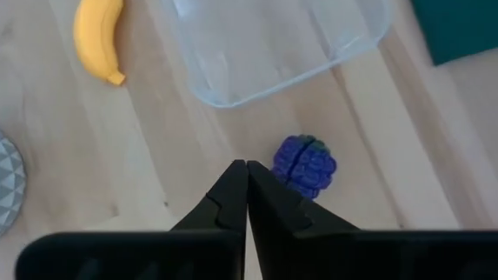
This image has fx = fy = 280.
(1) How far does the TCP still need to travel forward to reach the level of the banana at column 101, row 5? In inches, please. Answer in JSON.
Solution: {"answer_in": 6.9}
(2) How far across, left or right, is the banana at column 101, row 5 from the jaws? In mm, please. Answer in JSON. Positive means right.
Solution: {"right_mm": -119}
